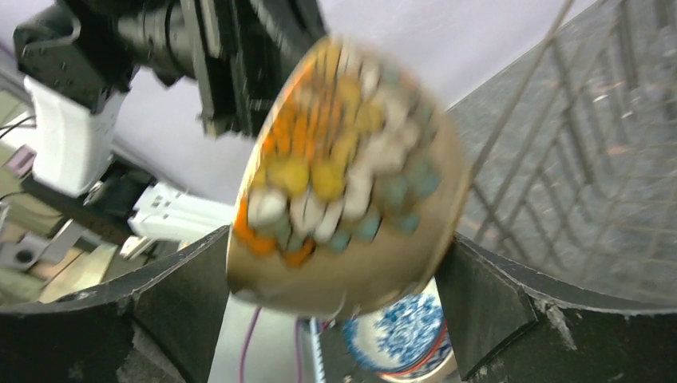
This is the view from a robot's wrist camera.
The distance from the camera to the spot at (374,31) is 61.2 cm.
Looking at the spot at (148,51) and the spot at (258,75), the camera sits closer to the spot at (258,75).
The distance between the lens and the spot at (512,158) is 48.5 cm.
